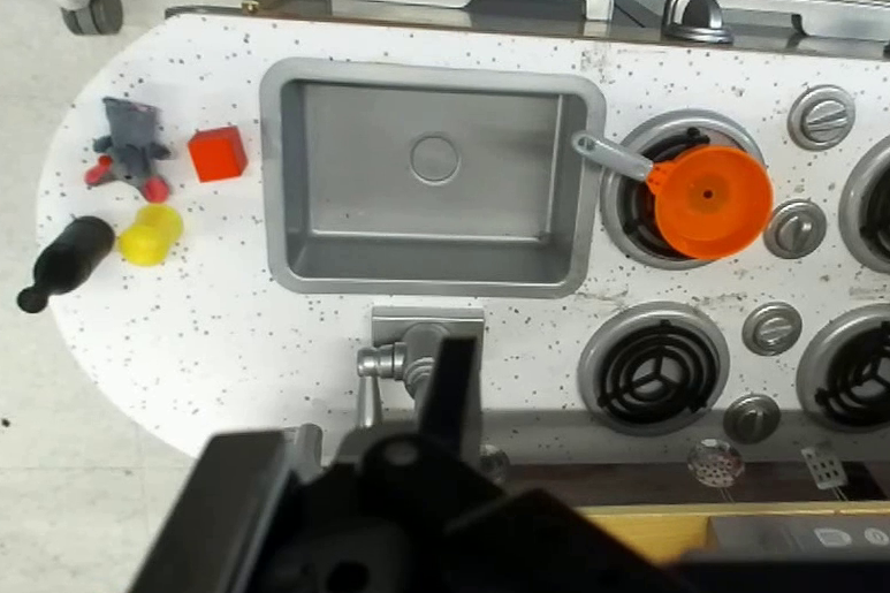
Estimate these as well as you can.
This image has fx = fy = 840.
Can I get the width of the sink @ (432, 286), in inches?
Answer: That'd be about 9.7 inches.
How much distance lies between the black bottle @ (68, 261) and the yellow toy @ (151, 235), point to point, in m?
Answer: They're about 0.055 meters apart.
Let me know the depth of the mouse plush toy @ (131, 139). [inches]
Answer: It's about 22.6 inches away.
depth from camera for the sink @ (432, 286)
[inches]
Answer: Around 26.7 inches.
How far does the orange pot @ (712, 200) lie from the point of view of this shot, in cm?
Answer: 64.3 centimeters, roughly.
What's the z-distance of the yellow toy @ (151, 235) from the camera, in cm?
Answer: 60.7 centimeters or so.
